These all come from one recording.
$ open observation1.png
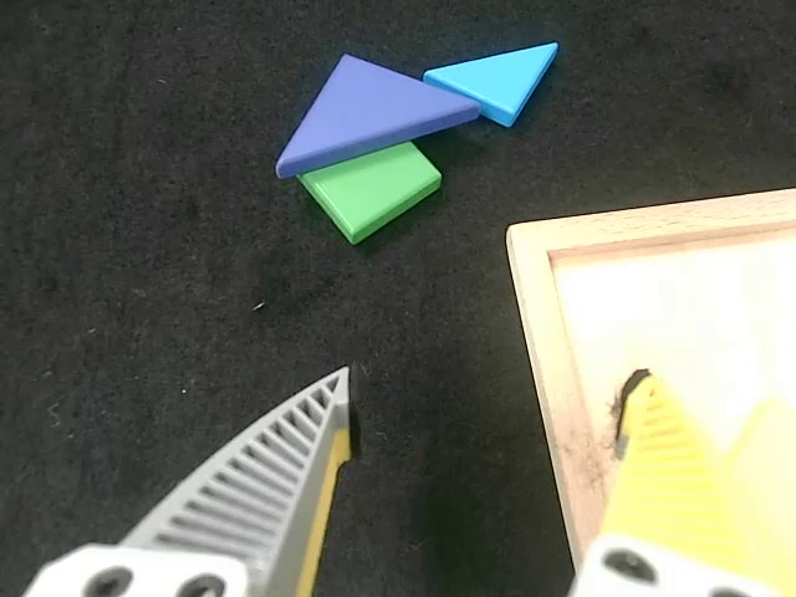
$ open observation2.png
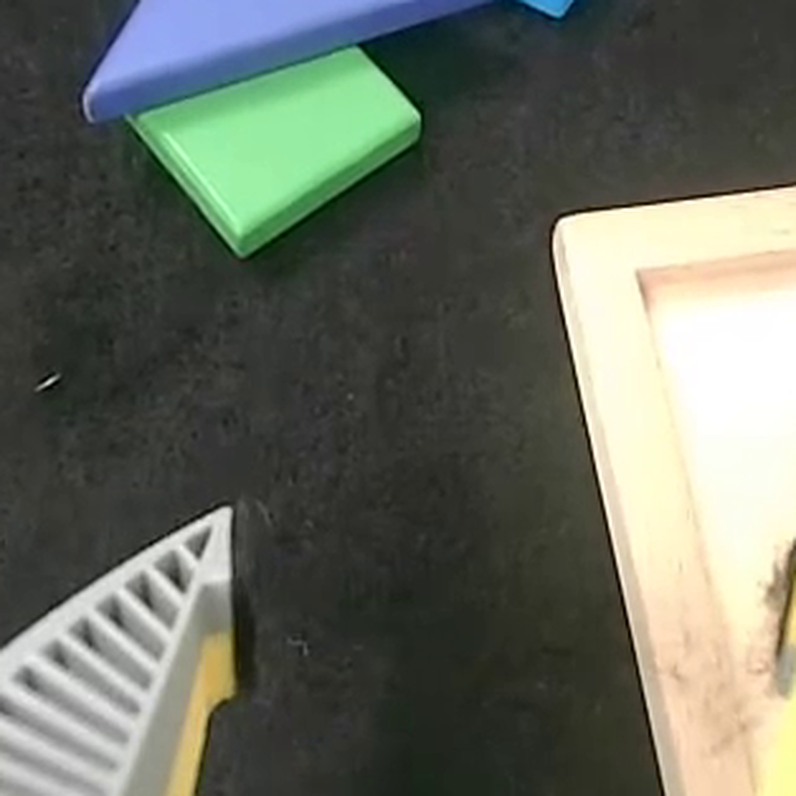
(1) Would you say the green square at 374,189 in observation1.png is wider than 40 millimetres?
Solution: nope
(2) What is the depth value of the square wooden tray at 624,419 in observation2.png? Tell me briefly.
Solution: Looks like 162 millimetres.
